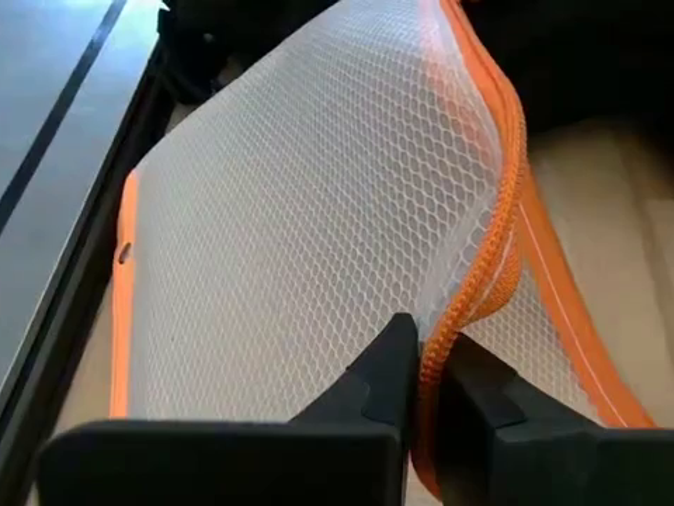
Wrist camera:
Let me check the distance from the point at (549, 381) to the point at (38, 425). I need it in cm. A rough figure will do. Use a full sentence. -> The vector from the point at (549, 381) to the point at (38, 425) has a length of 26 centimeters.
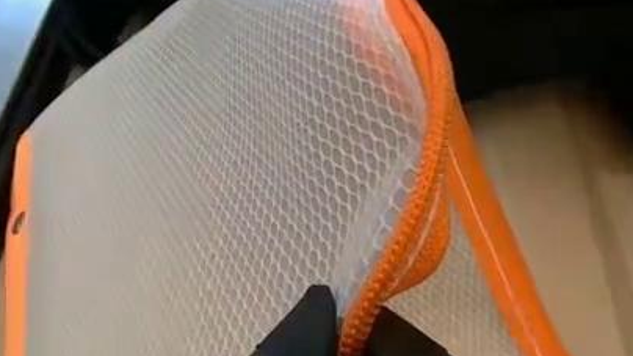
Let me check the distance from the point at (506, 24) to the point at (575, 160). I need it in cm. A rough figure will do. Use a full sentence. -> The vector from the point at (506, 24) to the point at (575, 160) has a length of 8 centimeters.
